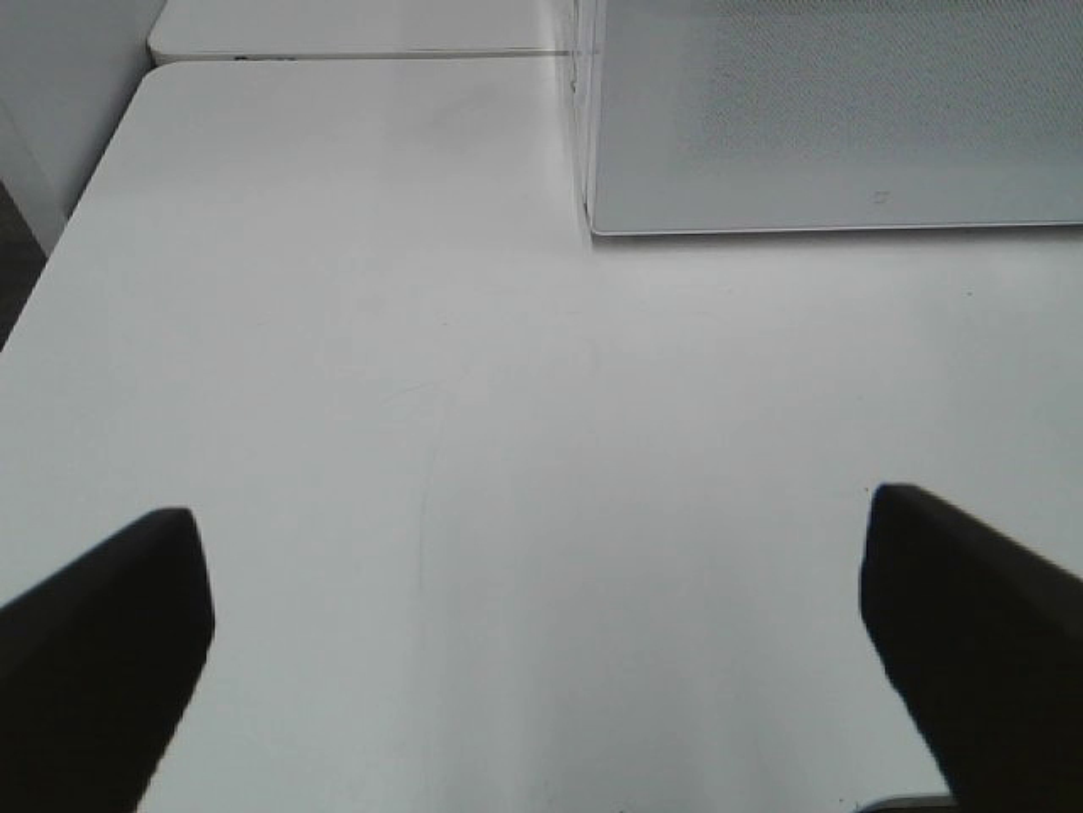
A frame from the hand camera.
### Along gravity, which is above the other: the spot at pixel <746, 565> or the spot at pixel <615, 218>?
The spot at pixel <615, 218>.

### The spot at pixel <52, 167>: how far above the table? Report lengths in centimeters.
2.1 cm.

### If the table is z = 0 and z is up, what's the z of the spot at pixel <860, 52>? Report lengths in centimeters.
13.2 cm.

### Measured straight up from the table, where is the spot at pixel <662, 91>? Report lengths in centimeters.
11.5 cm.

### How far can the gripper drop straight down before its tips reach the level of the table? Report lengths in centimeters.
25.2 cm.

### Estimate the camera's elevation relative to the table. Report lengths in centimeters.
36.4 cm.

